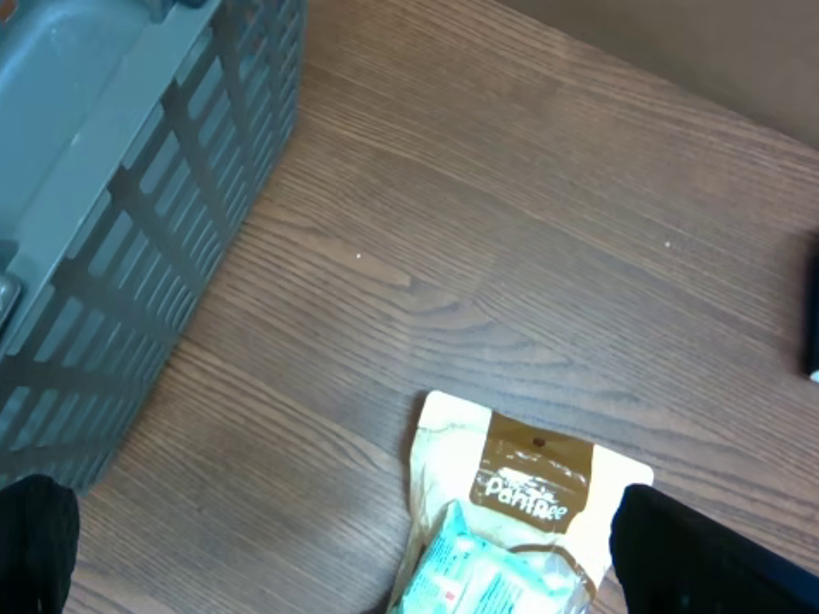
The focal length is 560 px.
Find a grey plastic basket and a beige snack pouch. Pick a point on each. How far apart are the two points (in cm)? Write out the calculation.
Grey plastic basket: pixel (35, 144), depth ≈ 42.7 cm
Beige snack pouch: pixel (533, 483), depth ≈ 35.5 cm
Difference in the image plane ≈ 42.9 cm
Depth difference = 42.7 - 35.5 = 7.2 cm
Straight-line distance = sqrt(difference in the image plane^2 + depth difference^2) = sqrt(42.9^2 + 7.2^2) = 43.5 cm
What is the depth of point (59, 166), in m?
0.186
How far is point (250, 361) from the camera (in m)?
0.409
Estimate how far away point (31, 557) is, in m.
0.086
